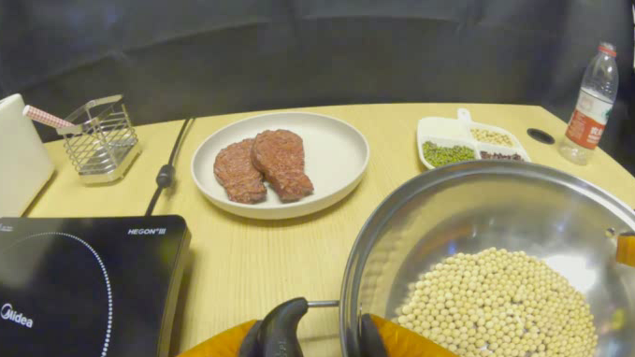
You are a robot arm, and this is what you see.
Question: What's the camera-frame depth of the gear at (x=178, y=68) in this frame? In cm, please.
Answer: This photo doesn't show any gear.

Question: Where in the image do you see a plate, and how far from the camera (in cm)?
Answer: (x=336, y=158), 39.5 centimetres

